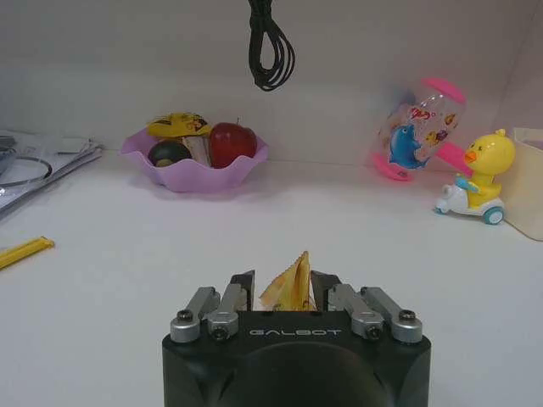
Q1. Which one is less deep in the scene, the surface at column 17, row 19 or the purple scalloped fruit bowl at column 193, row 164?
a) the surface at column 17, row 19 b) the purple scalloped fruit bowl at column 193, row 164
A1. b

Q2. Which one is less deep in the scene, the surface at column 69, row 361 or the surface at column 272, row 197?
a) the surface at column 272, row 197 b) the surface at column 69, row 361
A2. b

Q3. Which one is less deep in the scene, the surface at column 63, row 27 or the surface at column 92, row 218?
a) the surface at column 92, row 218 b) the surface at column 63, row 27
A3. a

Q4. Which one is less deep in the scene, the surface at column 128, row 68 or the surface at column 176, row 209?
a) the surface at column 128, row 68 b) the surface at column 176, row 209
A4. b

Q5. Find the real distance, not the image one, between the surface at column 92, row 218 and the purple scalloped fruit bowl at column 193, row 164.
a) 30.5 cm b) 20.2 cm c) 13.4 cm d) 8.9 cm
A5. c

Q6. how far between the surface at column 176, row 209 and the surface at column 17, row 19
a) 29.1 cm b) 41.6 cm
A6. b

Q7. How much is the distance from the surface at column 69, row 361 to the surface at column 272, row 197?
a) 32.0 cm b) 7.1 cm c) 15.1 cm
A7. a

